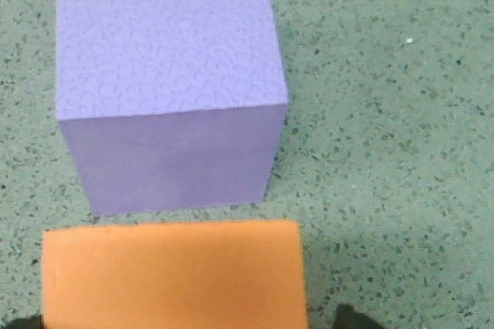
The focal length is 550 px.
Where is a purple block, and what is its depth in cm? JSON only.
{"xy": [171, 101], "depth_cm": 14.2}
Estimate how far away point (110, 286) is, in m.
0.108
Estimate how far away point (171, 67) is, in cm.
14.6
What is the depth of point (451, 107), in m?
0.211
